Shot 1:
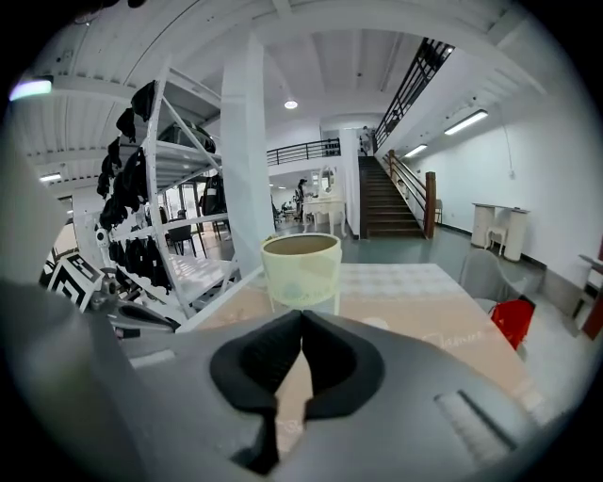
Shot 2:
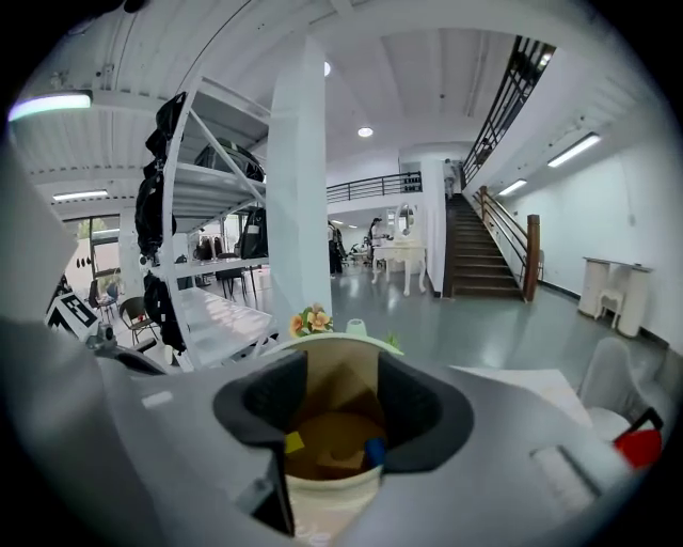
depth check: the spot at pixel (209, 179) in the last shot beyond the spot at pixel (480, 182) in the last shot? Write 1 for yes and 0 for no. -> 0
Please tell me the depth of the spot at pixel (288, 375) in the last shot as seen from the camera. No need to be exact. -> approx. 3in
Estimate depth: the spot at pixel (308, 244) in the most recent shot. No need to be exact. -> approx. 29in
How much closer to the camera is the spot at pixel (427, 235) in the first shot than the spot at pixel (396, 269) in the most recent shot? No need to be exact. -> 56in
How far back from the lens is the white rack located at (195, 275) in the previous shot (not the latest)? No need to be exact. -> approx. 36in
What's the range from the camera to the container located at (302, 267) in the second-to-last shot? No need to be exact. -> approx. 9in
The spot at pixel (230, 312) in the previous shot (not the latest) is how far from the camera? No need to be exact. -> approx. 14in
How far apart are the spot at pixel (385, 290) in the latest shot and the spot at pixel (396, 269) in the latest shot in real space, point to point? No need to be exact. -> approx. 47in
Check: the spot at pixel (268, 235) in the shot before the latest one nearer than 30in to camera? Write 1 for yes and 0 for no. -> 0
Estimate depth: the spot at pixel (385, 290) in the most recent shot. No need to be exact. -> approx. 107in
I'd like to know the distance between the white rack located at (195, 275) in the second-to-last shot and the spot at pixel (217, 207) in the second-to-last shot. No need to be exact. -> approx. 22in
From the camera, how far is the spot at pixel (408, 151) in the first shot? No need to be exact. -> approx. 136in
